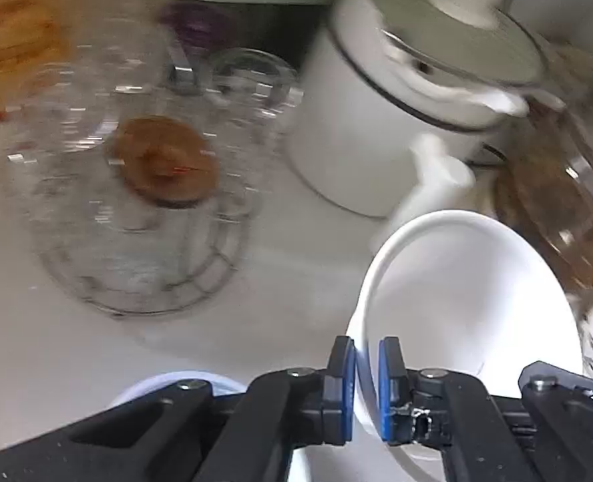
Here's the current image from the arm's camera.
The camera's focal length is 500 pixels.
Input: For this image, determine the depth of the surface at (475, 313).
A: 13.2 centimeters
B: 54.6 centimeters
C: 34.0 centimeters
D: 21.2 centimeters
Output: D
Input: The surface at (342, 415) is how far from the camera?
A: 27.4 centimeters
B: 16.8 centimeters
C: 10.3 centimeters
D: 6.3 centimeters
Output: C
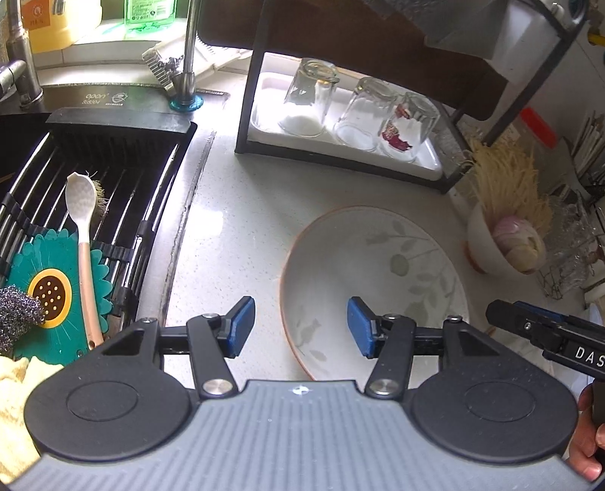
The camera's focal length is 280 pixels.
Input: For this image, determine the depth of the surface at (171, 117).
A: 29.5 centimeters
B: 18.2 centimeters
Output: A
Input: The surface at (110, 32) is how far from the camera?
A: 10.0 centimeters
B: 30.1 centimeters
C: 14.5 centimeters
D: 20.9 centimeters
Output: B
